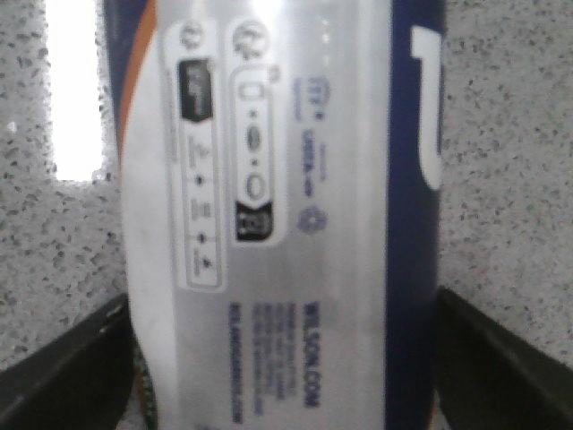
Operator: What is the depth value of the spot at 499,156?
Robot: ~16.5 centimetres
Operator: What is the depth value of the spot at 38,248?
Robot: ~13.5 centimetres
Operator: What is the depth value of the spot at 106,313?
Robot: ~9.9 centimetres
